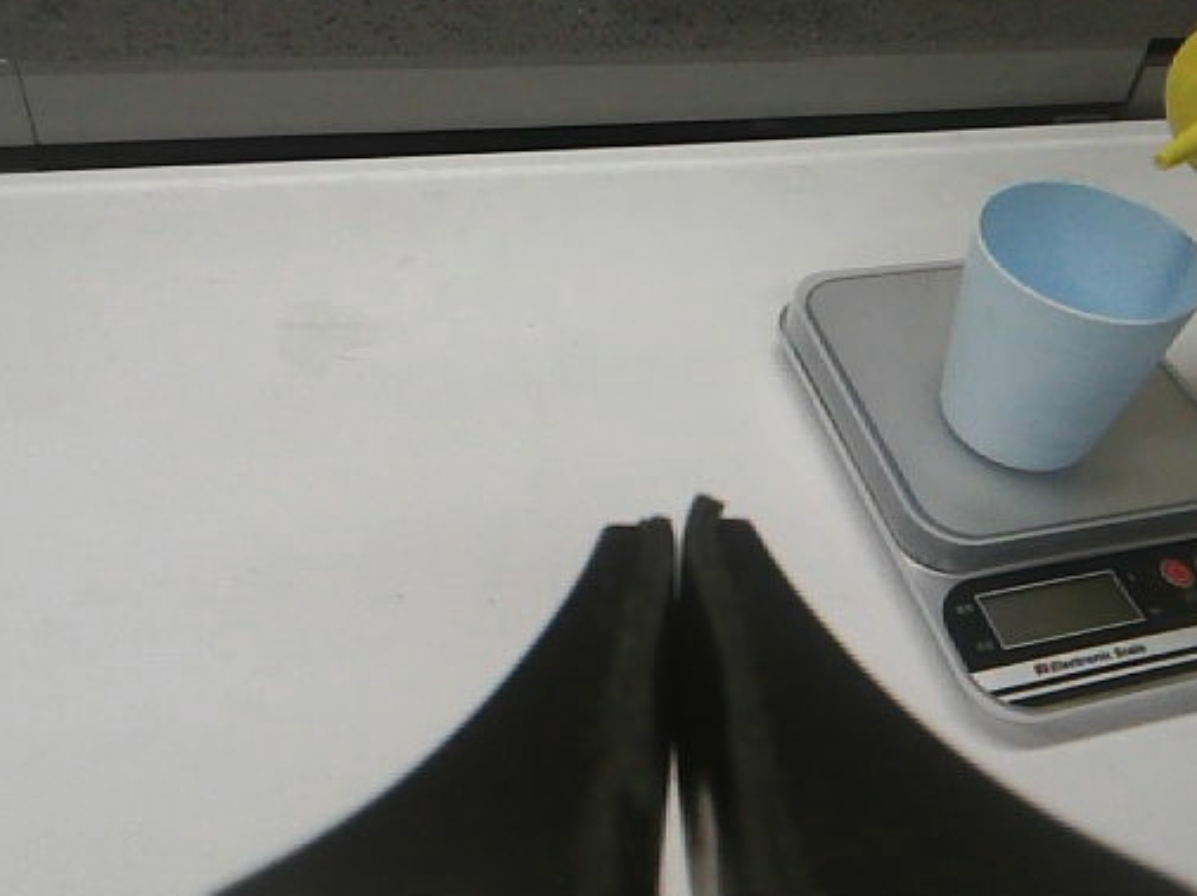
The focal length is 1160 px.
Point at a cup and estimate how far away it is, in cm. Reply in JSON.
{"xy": [1082, 280], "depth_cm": 42.0}
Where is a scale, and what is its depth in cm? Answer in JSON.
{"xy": [1103, 593], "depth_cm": 39.8}
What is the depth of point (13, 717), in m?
0.34
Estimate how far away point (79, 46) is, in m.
0.51
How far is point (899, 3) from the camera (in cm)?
59.7
